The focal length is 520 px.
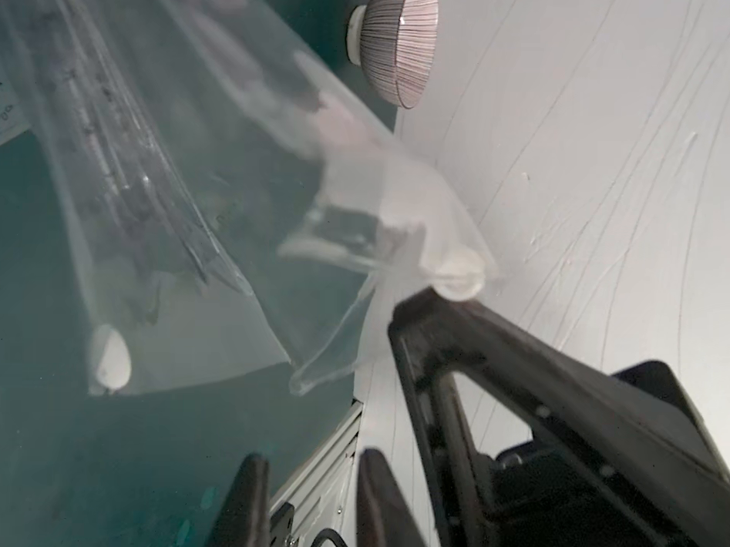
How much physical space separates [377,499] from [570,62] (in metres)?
0.610

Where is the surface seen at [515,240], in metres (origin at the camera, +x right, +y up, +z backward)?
(0.176, 0.042, -0.646)

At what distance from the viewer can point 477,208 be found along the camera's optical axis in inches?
25.72

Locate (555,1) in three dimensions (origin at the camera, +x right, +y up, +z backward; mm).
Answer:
(215, 292, -581)

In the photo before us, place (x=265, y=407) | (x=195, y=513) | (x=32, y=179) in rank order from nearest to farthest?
(x=32, y=179)
(x=195, y=513)
(x=265, y=407)

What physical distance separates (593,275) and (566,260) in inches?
1.26

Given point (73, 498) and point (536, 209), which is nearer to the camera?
point (73, 498)

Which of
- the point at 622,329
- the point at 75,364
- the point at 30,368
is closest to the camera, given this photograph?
the point at 30,368

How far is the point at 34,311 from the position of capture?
0.221m

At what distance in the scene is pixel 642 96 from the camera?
1.881 ft

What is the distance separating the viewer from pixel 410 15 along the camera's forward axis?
454 millimetres

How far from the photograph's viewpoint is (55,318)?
232 mm

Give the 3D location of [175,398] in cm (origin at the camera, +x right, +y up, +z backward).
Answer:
(-12.5, -7.4, -34.1)

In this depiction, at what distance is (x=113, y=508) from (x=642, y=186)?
22.44 inches

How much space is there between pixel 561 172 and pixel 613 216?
70mm

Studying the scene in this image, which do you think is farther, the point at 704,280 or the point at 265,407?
the point at 704,280

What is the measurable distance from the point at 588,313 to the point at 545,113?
22.0 centimetres

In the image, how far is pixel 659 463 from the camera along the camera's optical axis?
0.126 metres

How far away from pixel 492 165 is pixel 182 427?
45.3 cm

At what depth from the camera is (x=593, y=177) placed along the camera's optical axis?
60.4 centimetres

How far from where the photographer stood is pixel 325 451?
65.2 centimetres

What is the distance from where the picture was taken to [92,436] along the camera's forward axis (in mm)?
279
